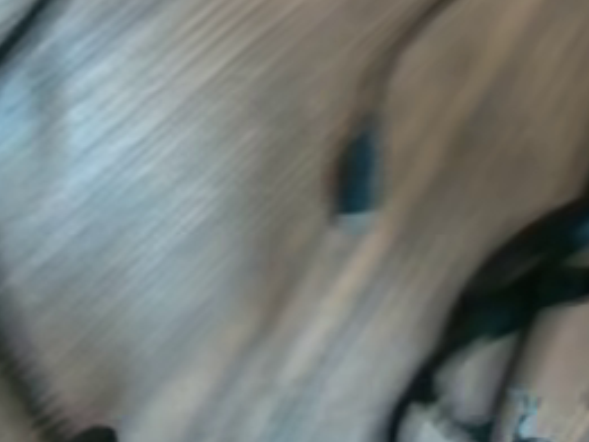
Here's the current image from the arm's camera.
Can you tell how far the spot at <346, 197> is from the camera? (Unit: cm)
Its depth is about 24.2 cm.

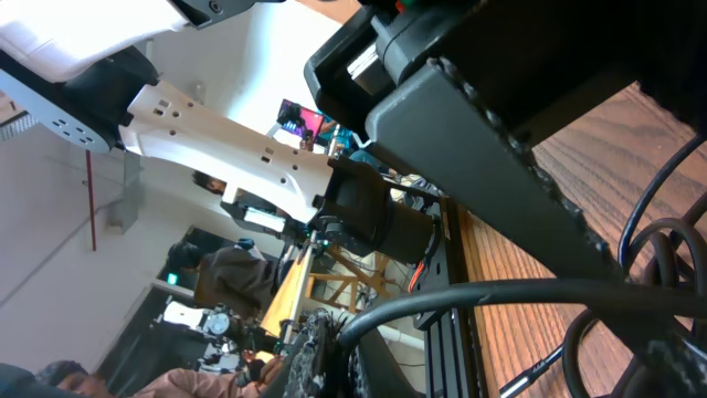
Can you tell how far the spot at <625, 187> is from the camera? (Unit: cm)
Its depth is about 23.2 cm.

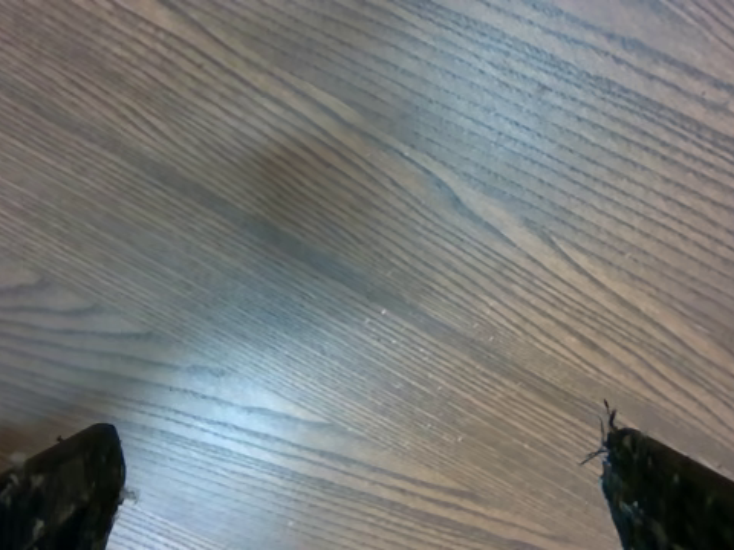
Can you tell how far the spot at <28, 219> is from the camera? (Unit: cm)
Its depth is about 26.5 cm.

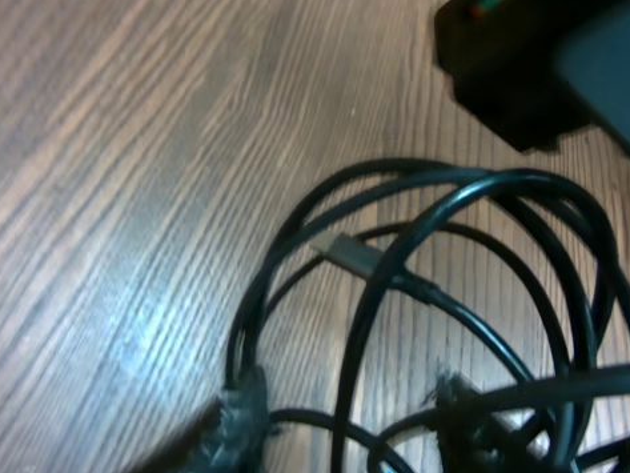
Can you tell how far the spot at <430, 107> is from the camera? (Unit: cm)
Its depth is about 28.3 cm.

